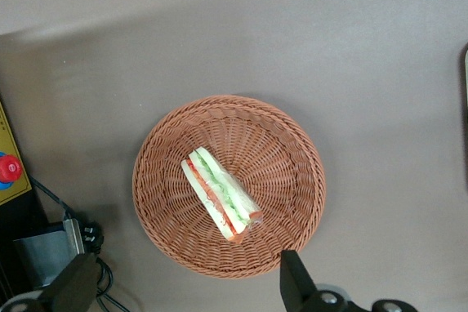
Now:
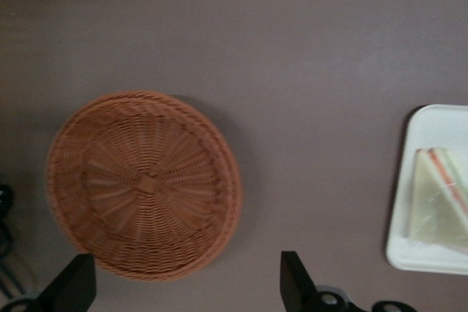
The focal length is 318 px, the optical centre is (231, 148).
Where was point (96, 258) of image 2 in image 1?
[198, 267]
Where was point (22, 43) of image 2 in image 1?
[78, 86]
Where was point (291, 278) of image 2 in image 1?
on the gripper
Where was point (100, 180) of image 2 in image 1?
[181, 194]
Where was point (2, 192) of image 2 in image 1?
[92, 229]
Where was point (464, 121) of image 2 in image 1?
out of view
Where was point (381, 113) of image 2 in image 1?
[435, 56]
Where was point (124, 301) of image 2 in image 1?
[229, 303]
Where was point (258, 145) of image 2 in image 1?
[323, 120]
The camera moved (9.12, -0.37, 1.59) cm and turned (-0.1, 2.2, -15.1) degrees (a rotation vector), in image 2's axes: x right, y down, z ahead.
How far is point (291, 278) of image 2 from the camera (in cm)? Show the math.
Match in image 1: it moves with the camera, so can't triangulate
Depth ≈ 12.2 cm
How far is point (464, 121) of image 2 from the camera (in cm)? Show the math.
Match in image 1: out of view, so can't triangulate
Depth ≈ 46.2 cm
